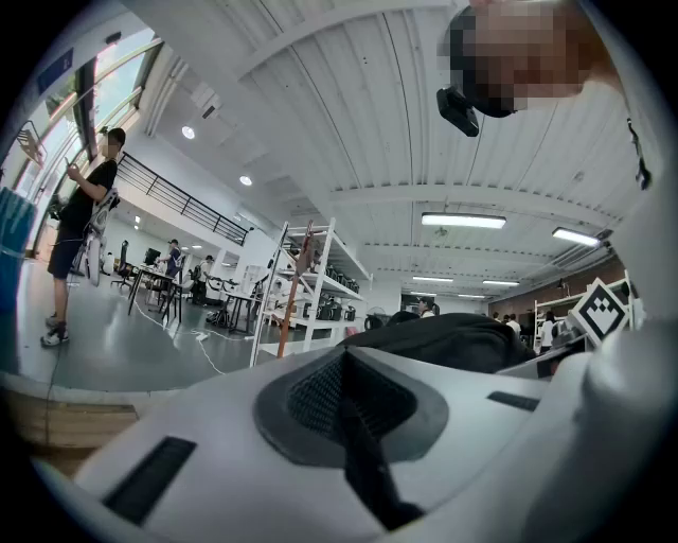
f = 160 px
> distance from camera to the surface at (376, 237)?
Approx. 3.48 m
> camera distance: the surface at (270, 251) less than the surface at (457, 241)?
No
> How far back from the lens is the surface at (233, 179)?
Approx. 5.16 m
> Of the two, the surface at (379, 234) and the surface at (440, 161), which is closest to the camera?
The surface at (440, 161)
> From the camera, how far is the surface at (369, 134)?
Approx. 1.35 m
> how far the surface at (369, 134) from the surface at (440, 161)
Approx. 0.87 m
